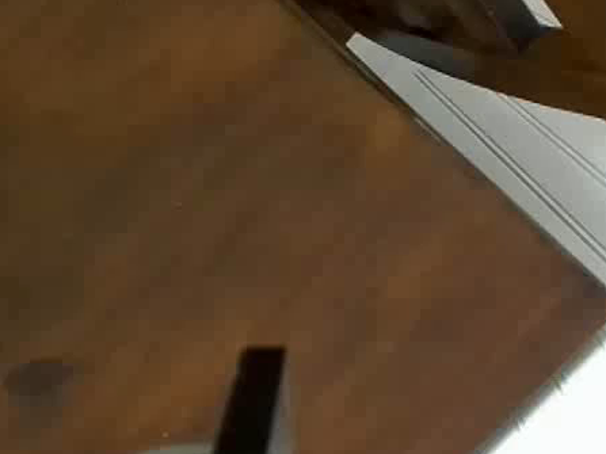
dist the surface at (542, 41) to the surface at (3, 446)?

41.8 cm

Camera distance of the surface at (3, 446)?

64.7 cm

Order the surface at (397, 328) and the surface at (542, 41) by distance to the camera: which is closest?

the surface at (542, 41)

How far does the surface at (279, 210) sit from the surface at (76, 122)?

13.1 cm

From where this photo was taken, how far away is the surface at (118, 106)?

56.6 cm

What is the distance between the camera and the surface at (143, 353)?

63.9 cm

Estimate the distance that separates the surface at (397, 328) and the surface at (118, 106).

24.1 cm

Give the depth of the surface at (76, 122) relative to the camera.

56.5 cm

